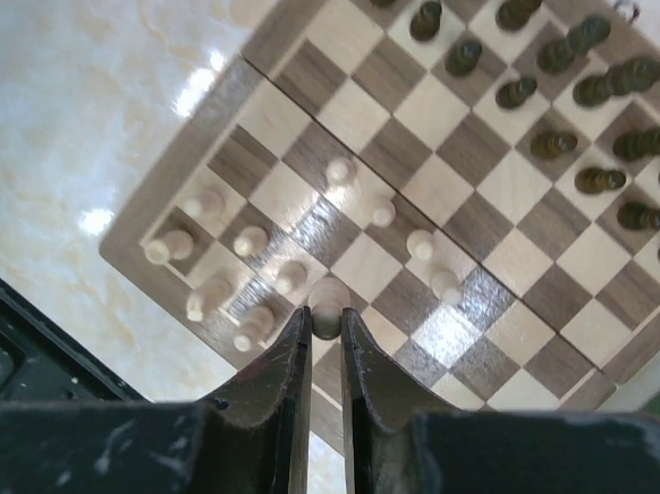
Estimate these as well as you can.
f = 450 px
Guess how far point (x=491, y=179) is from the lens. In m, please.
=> That's 0.242 meters.
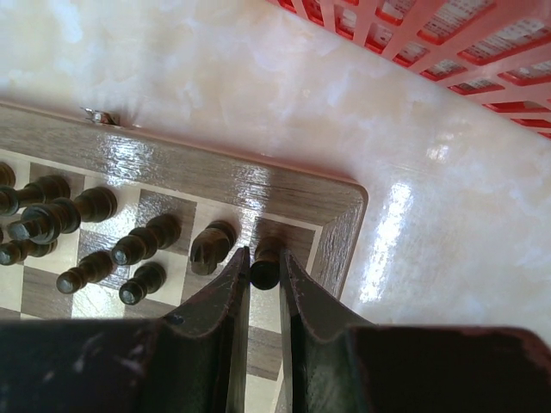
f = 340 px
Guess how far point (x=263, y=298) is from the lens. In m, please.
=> That's 0.178 meters.
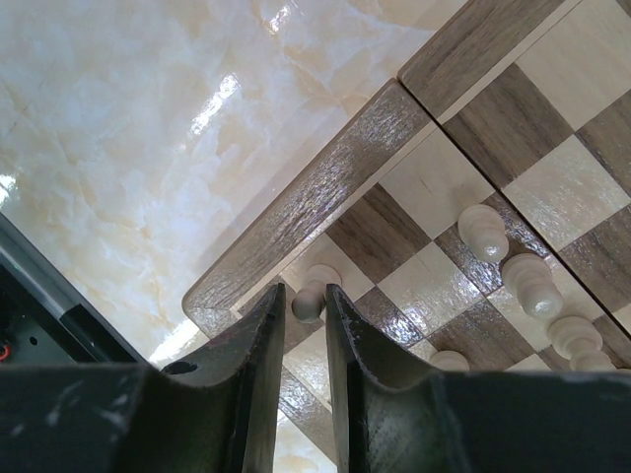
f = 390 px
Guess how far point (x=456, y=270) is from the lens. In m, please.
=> That's 0.149 meters.
